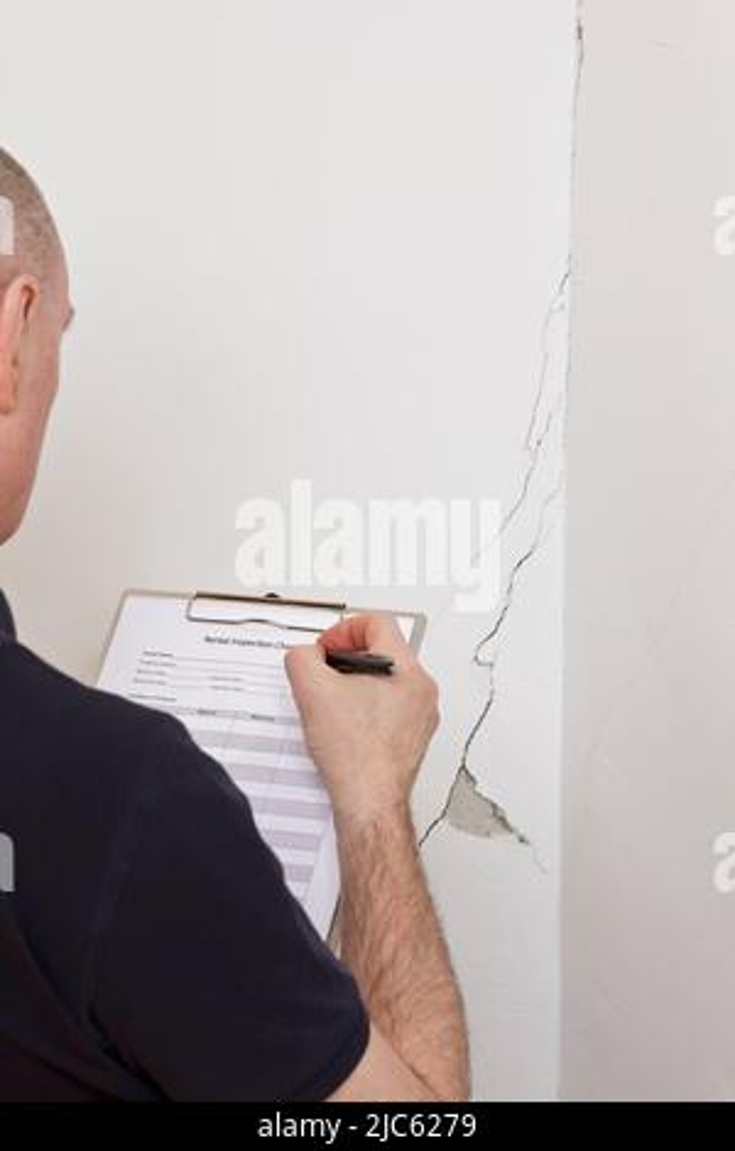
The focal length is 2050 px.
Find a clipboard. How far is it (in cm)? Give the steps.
Position in the image: (243, 708)
Endpoints: (177, 593), (331, 939)
Apparent size = √((331 - 177)² + (939 - 593)²) = 379 px
Actual size ≈ 27.3 cm
Depth = focal length · actual size / apparent size = 2050 · 27.3 / 379 = 147.7 cm
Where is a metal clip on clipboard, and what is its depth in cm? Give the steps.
Position in the image: (253, 618)
Endpoints: (187, 608), (344, 613)
Apparent size = √((344 - 187)² + (613 - 608)²) = 157 px
Actual size ≈ 11.6 cm
Depth = focal length · actual size / apparent size = 2050 · 11.6 / 157 = 151.5 cm
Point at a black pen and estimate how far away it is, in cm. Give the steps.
Position in the image: (361, 662)
Endpoints: (327, 659), (393, 667)
Apparent size = √((393 - 327)² + (667 - 659)²) = 66 px
Actual size ≈ 4.6 cm
Depth = focal length · actual size / apparent size = 2050 · 4.6 / 66 = 142.9 cm
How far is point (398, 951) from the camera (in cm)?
130.3
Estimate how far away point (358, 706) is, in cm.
140.3
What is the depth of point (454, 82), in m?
1.671
